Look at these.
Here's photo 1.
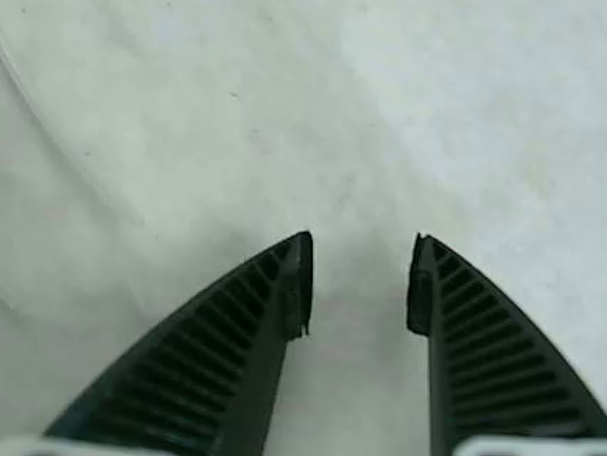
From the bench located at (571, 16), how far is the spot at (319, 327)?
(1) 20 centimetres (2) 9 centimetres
(2) 9 centimetres
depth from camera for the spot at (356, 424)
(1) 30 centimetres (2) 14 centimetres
(2) 14 centimetres
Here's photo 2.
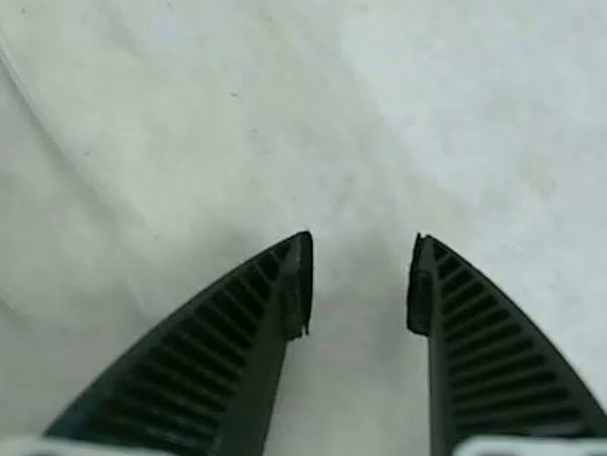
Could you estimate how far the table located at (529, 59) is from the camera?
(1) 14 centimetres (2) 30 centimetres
(1) 14 centimetres
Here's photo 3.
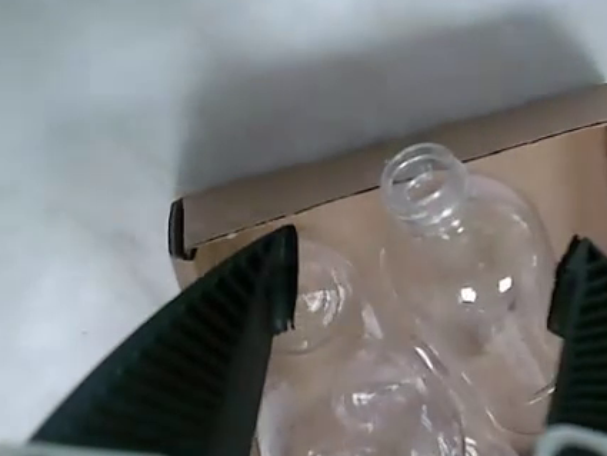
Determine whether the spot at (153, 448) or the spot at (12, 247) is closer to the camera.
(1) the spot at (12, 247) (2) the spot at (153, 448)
(2) the spot at (153, 448)
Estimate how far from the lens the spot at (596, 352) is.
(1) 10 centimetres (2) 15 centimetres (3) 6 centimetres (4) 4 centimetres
(1) 10 centimetres
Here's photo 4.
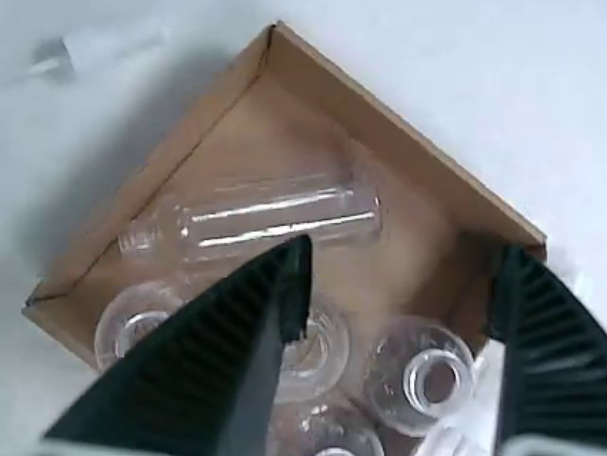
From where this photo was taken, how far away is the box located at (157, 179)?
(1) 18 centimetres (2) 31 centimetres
(2) 31 centimetres
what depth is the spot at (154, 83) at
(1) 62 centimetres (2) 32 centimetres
(2) 32 centimetres
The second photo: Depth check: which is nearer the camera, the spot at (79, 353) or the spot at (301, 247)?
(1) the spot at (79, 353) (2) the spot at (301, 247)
(2) the spot at (301, 247)
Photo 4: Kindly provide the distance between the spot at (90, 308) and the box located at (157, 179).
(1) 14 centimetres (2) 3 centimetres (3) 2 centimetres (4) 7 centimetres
(4) 7 centimetres
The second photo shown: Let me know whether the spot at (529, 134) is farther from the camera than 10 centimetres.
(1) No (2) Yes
(2) Yes
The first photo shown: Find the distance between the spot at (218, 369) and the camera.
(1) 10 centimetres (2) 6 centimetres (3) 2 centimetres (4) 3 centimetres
(1) 10 centimetres
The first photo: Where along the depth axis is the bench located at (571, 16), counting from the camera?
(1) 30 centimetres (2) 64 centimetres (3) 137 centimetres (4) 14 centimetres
(4) 14 centimetres
